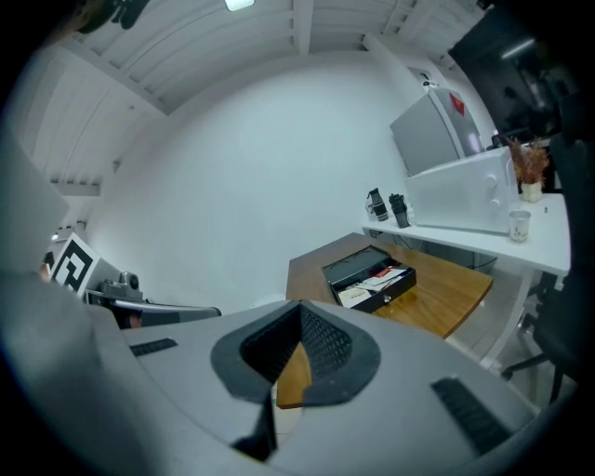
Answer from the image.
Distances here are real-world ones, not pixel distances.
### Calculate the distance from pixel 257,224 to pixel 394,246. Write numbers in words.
Ninety-five centimetres

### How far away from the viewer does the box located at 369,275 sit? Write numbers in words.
Forty-five centimetres

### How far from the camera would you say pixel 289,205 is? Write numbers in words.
One hundred ten centimetres

